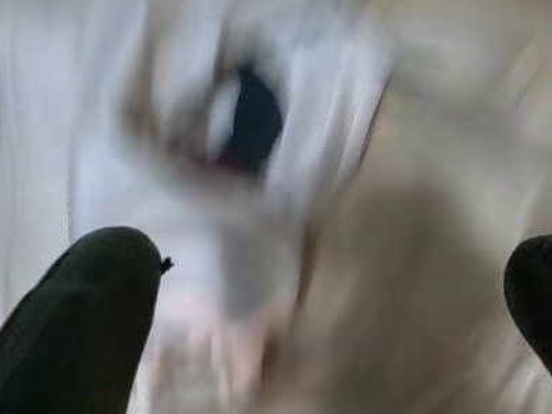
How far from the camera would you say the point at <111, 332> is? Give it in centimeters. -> around 8.0 centimeters
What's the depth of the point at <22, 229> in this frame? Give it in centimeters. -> around 22.0 centimeters
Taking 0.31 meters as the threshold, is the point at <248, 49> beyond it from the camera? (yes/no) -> no
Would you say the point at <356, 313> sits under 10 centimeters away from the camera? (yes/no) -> no
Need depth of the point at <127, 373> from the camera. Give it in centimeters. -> around 8.7 centimeters
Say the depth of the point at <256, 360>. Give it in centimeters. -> around 19.0 centimeters
